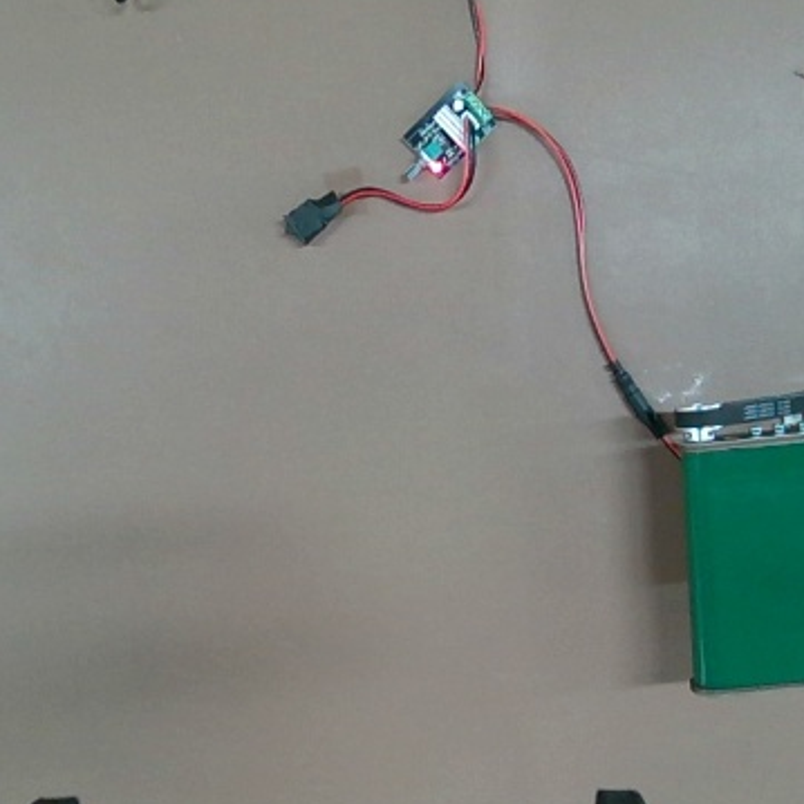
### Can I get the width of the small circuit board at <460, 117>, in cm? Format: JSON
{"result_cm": 3.6}

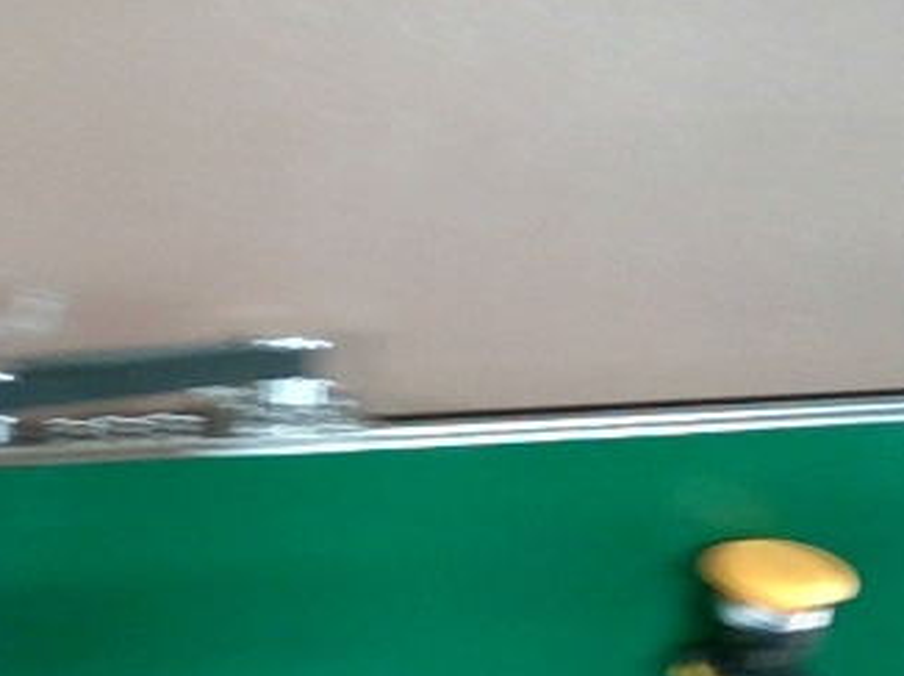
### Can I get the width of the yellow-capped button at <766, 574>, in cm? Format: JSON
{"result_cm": 2.2}

